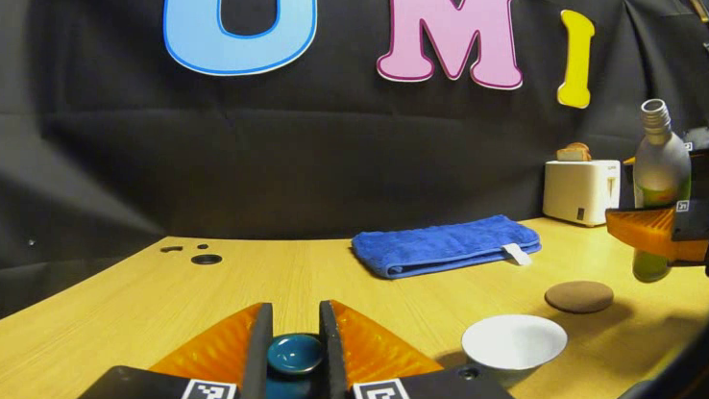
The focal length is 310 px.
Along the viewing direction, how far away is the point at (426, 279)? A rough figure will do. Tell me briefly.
Relative to the camera, the point at (426, 279) sits at a depth of 43 cm.

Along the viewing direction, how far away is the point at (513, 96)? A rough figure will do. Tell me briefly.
Relative to the camera, the point at (513, 96) sits at a depth of 62 cm.

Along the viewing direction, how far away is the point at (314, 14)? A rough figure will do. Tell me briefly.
Relative to the camera, the point at (314, 14) sits at a depth of 46 cm.

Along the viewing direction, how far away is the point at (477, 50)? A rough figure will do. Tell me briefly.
Relative to the camera, the point at (477, 50) sits at a depth of 55 cm.

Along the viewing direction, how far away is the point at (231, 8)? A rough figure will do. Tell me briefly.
Relative to the camera, the point at (231, 8) sits at a depth of 41 cm.

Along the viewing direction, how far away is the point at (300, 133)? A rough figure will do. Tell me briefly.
Relative to the camera, the point at (300, 133) sits at a depth of 54 cm.

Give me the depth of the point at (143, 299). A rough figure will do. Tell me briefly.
The point at (143, 299) has a depth from the camera of 29 cm.

